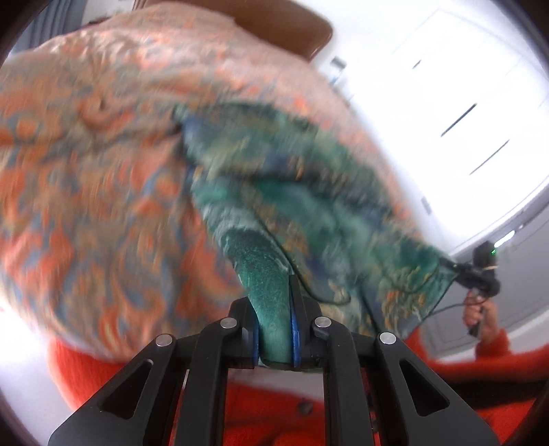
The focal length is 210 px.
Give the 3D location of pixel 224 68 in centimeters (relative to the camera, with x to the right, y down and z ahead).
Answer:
(-16.1, -52.7, 54.8)

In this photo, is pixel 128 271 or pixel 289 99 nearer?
pixel 128 271

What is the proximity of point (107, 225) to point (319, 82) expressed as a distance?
1442 mm

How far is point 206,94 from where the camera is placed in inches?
16.14

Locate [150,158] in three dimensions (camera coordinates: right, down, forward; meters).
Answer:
(-0.181, -0.101, 0.265)

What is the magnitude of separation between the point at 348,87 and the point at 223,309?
273.4 cm

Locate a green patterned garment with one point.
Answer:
[308,192]

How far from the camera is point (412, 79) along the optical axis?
1504mm

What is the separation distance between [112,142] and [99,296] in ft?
0.77

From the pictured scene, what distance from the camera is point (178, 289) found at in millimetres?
202

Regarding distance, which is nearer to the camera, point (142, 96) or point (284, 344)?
point (284, 344)

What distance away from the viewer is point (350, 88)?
2.06 metres

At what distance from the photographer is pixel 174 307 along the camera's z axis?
0.620 ft

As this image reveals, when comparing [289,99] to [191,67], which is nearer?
[191,67]

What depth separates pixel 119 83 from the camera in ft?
0.96

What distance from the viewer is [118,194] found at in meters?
0.22

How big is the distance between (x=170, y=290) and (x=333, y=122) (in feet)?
2.64

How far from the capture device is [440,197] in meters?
1.34
